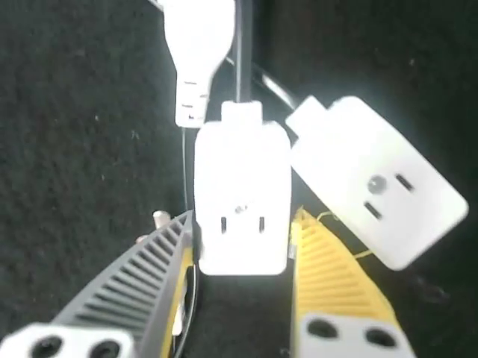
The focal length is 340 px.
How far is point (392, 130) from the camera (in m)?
0.088
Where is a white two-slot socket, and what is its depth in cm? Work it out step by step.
Pixel: (362, 168)
Opposite edges: (301, 106), (434, 242)
Apparent size = √((434 − 301)² + (242 − 106)²) = 190 px
Physical size ≈ 5.4 cm
Depth = focal length × physical size / apparent size = 340 × 5.4 / 190 = 9.7 cm
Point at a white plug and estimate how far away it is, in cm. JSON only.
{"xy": [243, 152], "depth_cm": 9.9}
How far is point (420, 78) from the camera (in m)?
0.106
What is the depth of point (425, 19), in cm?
10.1
